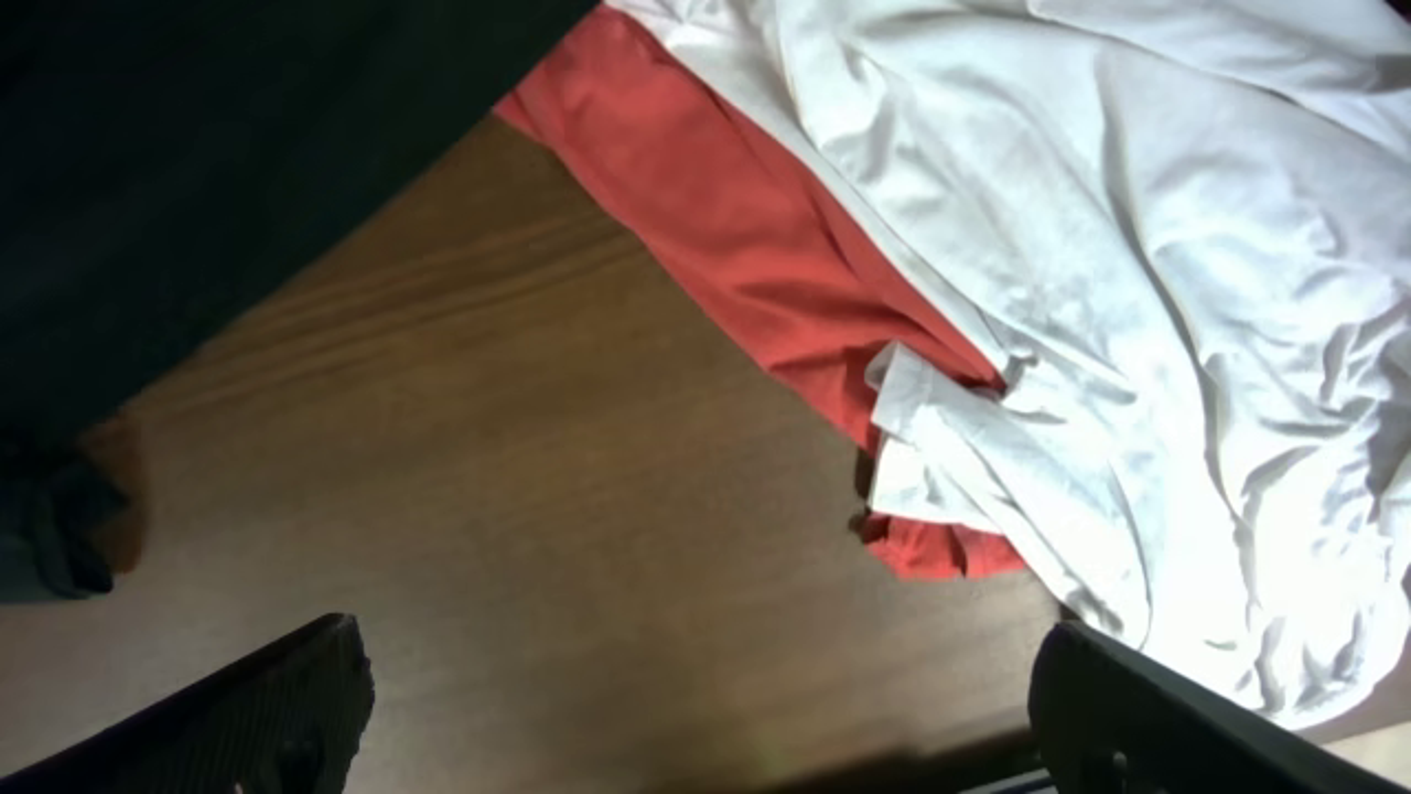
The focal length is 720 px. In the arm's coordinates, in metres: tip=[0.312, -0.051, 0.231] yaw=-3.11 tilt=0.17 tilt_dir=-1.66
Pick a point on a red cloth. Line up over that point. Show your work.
Red cloth: at (688, 175)
Where the gripper would land: (691, 336)
Offset right in the picture ≈ -0.001 m
Offset up in the picture ≈ 0.070 m
Picture right, in the arm's axes = (cos(yaw), sin(yaw)) = (cos(-3.11), sin(-3.11)) = (-1.000, -0.032)
Picture up, in the arm's axes = (-sin(yaw), cos(yaw)) = (0.032, -1.000)
Move = offset right * picture right + offset up * picture up = -0.001 * (-1.000, -0.032) + 0.070 * (0.032, -1.000) = (0.003, -0.070) m
New position = tip + move = (0.312, -0.051) + (0.003, -0.070) = (0.315, -0.121) m
Distance to move = sqrt(0.003^2 + (-0.070)^2) = 0.070 m
Lined up before moving (within 0.02 m)? 0.070 >= 0.02, so no
